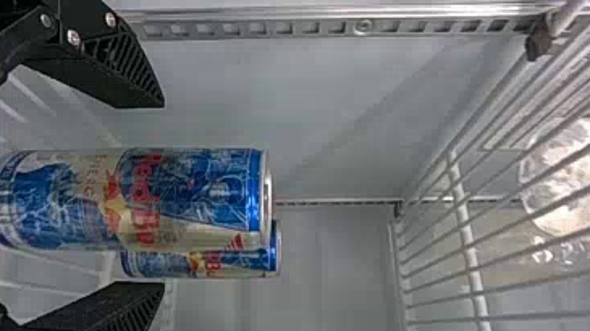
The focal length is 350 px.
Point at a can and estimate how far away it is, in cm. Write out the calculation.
Location: (141, 199)
Opposite edges: (134, 149), (134, 249)
Span in the image = 249 - 149 = 100 px
True span ≈ 4.9 cm
Distance = focal length · true span / span in the image = 350 · 4.9 / 100 = 17.2 cm
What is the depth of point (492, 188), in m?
0.394
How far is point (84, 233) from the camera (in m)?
0.162
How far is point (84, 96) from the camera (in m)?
0.243
